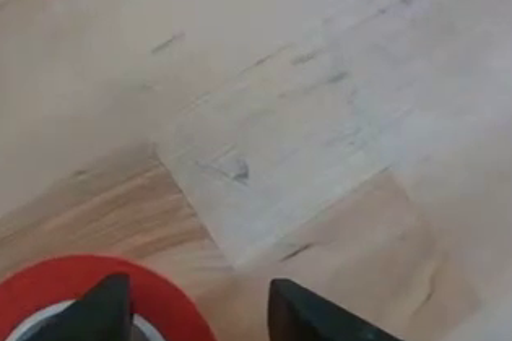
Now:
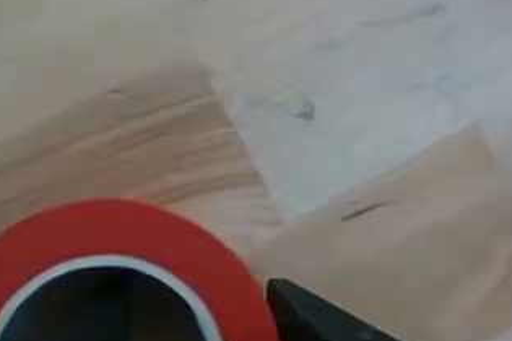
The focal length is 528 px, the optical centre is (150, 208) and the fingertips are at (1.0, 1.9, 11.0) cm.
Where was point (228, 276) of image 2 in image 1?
[183, 317]
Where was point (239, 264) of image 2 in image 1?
[193, 308]
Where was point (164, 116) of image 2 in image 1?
[124, 188]
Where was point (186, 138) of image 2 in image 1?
[143, 206]
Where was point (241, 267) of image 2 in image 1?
[194, 310]
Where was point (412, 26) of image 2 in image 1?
[324, 92]
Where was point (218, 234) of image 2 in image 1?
[175, 282]
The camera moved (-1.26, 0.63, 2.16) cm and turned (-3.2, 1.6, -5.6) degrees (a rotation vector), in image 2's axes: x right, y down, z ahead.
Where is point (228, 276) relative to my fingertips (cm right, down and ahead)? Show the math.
In image 1: (183, 317)
Lens distortion: small
With the camera's turn undone = (183, 317) rotated by (3.2, -1.6, 5.6) degrees = (159, 288)
Shift in x = 159 - 228 = -69 px
Pixels from centre = 159 - 150 = 9 px
Depth = (focal length × move right - pixels from centre × move ahead) / shift = (528 × (-1.26) - 9 × 2.16) / (-69) = (-665.28 - 19.44) / (-69) = -684.72 / (-69) = 9.9 cm
Right of the camera = (x - centre x) × depth / focal length = (228 - 150) × 9.9 / 528 = 1.5 cm
Down from the camera = (y - centre y) × depth / focal length = (276 - 208) × 9.9 / 528 = 1.3 cm
Offset = (right, down, depth) - fingertips = (1.5, 1.3, 9.9) - (1.0, 1.9, 11.0) = (0.5, -0.6, -1.1) cm
If I closed now, would that point be between the fingertips? yes
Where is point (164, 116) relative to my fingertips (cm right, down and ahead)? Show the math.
In image 1: (124, 188)
Lens distortion: small
With the camera's turn undone = (124, 188) rotated by (3.2, -1.6, 5.6) degrees = (113, 155)
Shift in x = 113 - 164 = -51 px
Pixels from centre = 113 - 150 = -37 px
Depth = (focal length × move right - pixels from centre × move ahead) / shift = (528 × (-1.26) - (-37) × 2.16) / (-51) = (-665.28 - (-79.92)) / (-51) = -585.36 / (-51) = 11.5 cm
Right of the camera = (x - centre x) × depth / focal length = (164 - 150) × 11.5 / 528 = 0.3 cm
Down from the camera = (y - centre y) × depth / focal length = (116 - 208) × 11.5 / 528 = -2.0 cm
Offset = (right, down, depth) - fingertips = (0.3, -2.0, 11.5) - (1.0, 1.9, 11.0) = (-0.7, -3.9, 0.5) cm
If I closed now, would that point be between the fingertips? no
